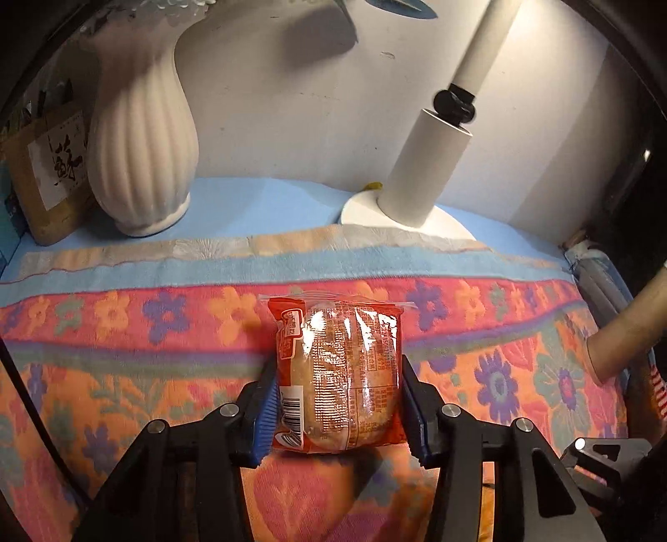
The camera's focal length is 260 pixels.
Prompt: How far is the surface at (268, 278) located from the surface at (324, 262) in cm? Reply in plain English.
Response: I get 3.7 cm.

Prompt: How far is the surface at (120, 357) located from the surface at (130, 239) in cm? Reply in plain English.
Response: I get 11.1 cm.

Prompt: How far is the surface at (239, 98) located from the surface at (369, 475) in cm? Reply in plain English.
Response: I get 28.4 cm.

